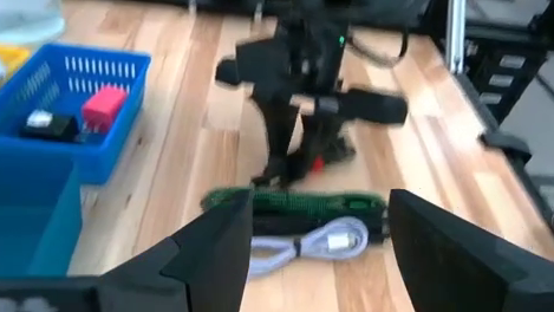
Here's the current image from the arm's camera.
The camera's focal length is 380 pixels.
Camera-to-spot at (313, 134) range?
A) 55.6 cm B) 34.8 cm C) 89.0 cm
B
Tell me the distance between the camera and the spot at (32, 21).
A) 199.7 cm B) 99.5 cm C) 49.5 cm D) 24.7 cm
C
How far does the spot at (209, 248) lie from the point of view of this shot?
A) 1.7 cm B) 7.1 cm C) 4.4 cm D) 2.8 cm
B
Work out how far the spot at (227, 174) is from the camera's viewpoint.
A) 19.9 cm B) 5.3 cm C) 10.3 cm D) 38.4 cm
D
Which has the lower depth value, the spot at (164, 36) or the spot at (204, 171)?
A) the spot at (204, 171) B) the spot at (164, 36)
A
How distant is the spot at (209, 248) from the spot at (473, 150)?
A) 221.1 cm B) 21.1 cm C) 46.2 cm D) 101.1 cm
C
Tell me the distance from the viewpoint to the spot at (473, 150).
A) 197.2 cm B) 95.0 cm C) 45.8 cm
C
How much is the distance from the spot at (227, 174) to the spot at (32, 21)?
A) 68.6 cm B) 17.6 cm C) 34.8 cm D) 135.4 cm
C
